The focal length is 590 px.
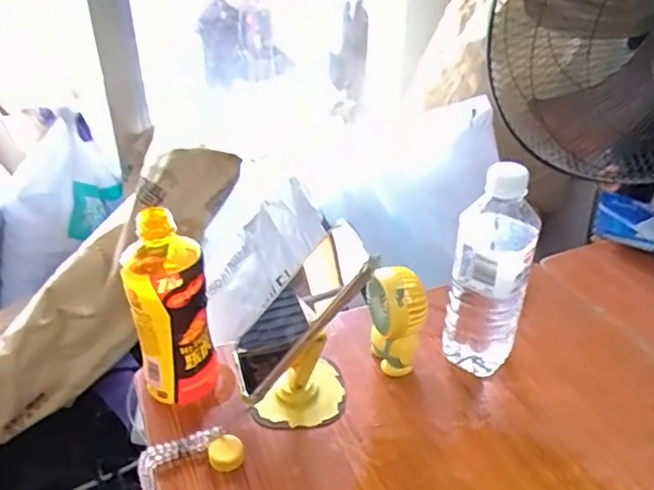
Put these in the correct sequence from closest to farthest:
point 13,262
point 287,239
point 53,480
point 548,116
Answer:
point 548,116 < point 53,480 < point 287,239 < point 13,262

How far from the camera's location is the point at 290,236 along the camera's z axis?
3.036 feet

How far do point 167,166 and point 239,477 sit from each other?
1.563 ft

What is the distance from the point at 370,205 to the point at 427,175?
5.04 inches

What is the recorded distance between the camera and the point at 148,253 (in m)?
0.53

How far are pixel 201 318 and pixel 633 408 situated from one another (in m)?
0.41

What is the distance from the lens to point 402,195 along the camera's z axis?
108.9 centimetres

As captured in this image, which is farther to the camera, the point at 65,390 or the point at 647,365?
the point at 65,390

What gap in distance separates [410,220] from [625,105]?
48.8 centimetres

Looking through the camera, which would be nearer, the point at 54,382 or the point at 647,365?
the point at 647,365

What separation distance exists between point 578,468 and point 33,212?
1065 millimetres

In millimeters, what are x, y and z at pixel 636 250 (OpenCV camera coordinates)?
(398, 8, 767)

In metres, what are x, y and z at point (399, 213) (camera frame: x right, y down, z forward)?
(0.137, -0.060, 1.115)

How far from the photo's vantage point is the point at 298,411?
0.55 m

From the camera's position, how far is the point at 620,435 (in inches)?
20.95

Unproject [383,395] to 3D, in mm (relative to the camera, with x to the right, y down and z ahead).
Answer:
(54, 145, 566)

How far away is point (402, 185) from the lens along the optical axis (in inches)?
42.14

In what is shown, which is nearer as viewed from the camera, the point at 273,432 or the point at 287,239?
the point at 273,432

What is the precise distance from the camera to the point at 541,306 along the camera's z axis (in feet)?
2.20

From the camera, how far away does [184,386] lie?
0.54 metres

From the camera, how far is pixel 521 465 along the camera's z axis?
1.656ft

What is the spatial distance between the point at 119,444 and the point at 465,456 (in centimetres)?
61.5

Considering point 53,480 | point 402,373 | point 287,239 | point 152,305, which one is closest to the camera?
point 152,305
